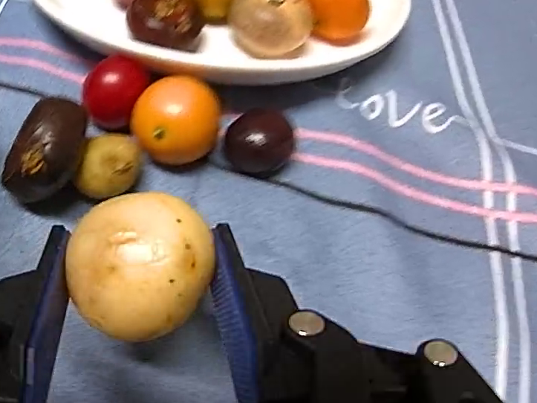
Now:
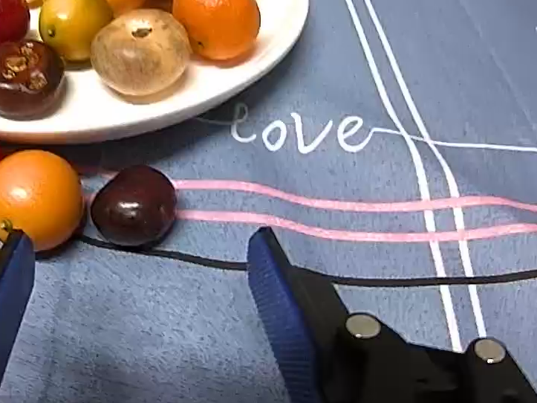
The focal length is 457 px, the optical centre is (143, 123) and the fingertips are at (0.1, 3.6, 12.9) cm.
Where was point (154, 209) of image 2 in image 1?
[277, 145]
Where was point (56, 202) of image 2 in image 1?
[202, 121]
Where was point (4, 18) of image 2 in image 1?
out of view
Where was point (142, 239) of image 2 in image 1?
[265, 166]
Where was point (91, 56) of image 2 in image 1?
[230, 13]
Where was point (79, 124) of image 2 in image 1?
[221, 64]
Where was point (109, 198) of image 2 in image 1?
[241, 130]
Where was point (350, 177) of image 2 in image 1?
[430, 152]
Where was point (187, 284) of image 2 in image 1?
[297, 210]
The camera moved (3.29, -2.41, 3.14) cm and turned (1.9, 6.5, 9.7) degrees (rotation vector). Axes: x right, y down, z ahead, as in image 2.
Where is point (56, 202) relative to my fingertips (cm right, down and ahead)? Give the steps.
Same point in image 1: (202, 121)
Lens distortion: small
With the camera's turn undone = (202, 121) rotated by (-1.9, -6.5, -9.7) degrees = (150, 131)
Shift in x = 150 − 56 = 94 px
Pixels from centre = 150 − 143 = 7 px
Depth = (focal length × move right − pixels from centre × move ahead) / shift = (457 × 3.29 − 7 × 3.14) / 94 = (1503.53 − 21.98) / 94 = 1481.55 / 94 = 15.8 cm
Right of the camera = (x − centre x) × depth / focal length = (56 − 143) × 15.8 / 457 = -3.0 cm
Down from the camera = (y − centre y) × depth / focal length = (202 − 123) × 15.8 / 457 = 2.7 cm
From the fingertips = (right, down, depth) − fingertips = (-3.0, 2.7, 15.8) − (0.1, 3.6, 12.9) = (-3.1, -0.9, 2.9) cm
Would the fingertips close on that exact spot? no
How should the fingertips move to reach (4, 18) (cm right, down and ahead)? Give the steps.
Same point in image 1: out of view, so can't triangulate
Depth ≈ 21.6 cm
Right of the camera ≈ -6.9 cm
Down from the camera ≈ -5.2 cm
From the fingertips = (right, down, depth) − fingertips = (-6.9, -5.2, 21.6) − (0.1, 3.6, 12.9) = (-7.0, -8.8, 8.7) cm
Would the fingertips close on that exact spot? no
